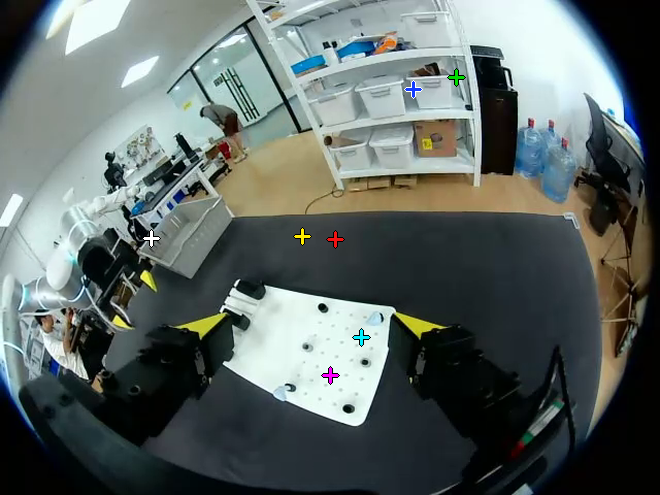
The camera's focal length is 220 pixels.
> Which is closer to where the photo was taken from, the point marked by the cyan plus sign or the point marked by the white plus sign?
point marked by the cyan plus sign
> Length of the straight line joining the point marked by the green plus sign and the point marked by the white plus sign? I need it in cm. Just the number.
213.6
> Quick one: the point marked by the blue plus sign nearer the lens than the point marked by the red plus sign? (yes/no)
no
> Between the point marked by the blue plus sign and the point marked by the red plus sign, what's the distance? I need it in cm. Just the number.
124.7
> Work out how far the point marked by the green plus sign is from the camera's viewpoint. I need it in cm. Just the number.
106.3
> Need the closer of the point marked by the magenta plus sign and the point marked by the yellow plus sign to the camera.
point marked by the magenta plus sign
